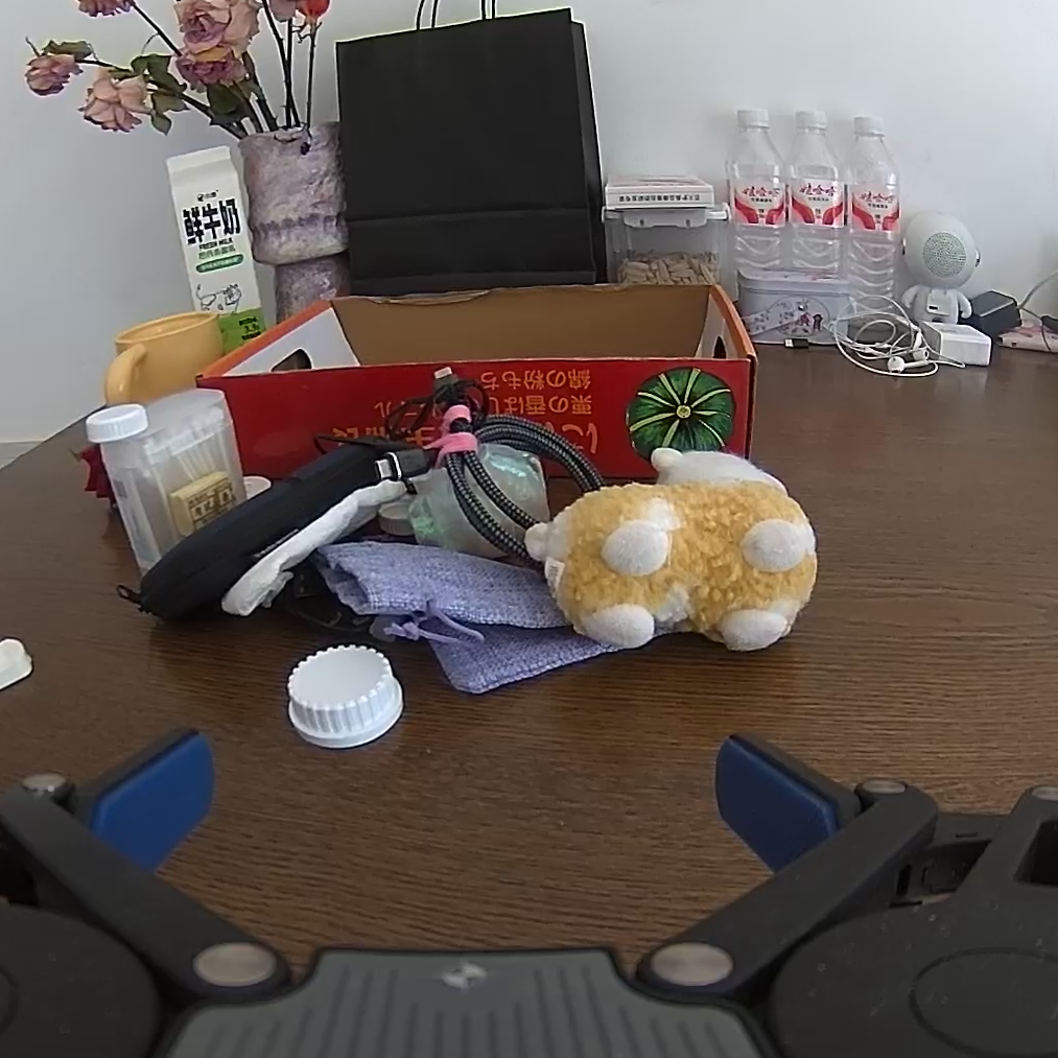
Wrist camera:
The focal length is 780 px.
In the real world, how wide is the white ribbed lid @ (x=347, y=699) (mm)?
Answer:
41 mm.
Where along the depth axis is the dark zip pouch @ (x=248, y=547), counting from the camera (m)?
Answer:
0.313 m.
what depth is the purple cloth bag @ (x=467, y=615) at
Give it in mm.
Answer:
280 mm.
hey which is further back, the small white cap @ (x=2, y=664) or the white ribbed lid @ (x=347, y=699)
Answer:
The small white cap.
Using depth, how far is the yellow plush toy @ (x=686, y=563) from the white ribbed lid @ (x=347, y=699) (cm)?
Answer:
12.6 cm.
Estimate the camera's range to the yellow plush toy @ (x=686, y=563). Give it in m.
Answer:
0.263 m.
